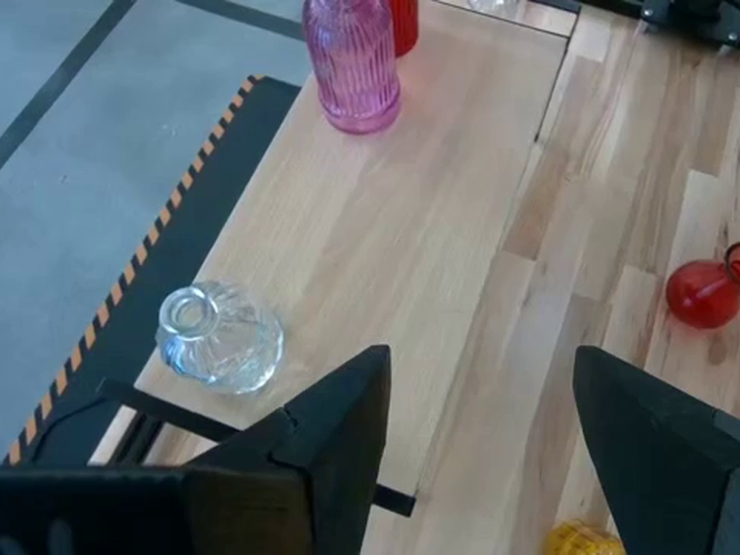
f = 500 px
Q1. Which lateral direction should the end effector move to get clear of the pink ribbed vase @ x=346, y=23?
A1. right

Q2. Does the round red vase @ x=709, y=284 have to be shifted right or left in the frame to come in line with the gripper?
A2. left

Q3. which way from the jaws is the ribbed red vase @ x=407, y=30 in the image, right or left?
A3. left

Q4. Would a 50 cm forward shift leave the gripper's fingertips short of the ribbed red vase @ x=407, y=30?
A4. no

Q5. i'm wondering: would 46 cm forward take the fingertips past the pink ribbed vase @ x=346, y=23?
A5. yes

